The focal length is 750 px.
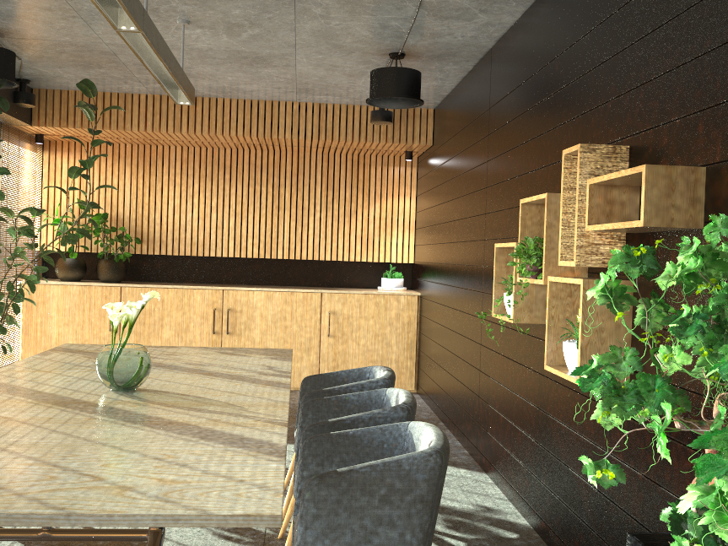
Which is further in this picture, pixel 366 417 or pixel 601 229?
pixel 366 417

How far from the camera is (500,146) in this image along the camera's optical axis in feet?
19.3

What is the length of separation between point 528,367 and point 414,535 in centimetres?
219

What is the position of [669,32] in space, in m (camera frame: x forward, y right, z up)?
(3.20, 1.31, 1.03)

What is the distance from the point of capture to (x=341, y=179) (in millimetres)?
9964

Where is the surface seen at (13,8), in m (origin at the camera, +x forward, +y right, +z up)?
(5.65, -2.65, 2.01)

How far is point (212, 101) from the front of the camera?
8.68 m

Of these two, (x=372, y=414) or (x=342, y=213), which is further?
(x=342, y=213)

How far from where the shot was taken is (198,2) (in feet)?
17.6

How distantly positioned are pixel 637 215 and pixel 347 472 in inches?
69.0

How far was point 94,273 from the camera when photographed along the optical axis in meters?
9.91

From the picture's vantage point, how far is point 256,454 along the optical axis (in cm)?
288

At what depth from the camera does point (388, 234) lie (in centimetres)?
1004

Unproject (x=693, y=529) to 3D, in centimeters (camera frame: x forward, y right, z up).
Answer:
(190, 83, -65)

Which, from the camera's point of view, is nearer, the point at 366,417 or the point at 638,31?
the point at 638,31

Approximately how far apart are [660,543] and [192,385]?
2776 millimetres

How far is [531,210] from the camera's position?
14.6 ft

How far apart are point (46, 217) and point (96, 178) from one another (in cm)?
81

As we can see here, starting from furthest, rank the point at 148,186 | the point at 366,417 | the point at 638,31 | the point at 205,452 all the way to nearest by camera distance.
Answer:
the point at 148,186
the point at 366,417
the point at 638,31
the point at 205,452

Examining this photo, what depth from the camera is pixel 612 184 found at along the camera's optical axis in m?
3.38

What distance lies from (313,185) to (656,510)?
734 centimetres

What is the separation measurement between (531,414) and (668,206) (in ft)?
7.69

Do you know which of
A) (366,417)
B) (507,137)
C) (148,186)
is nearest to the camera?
(366,417)
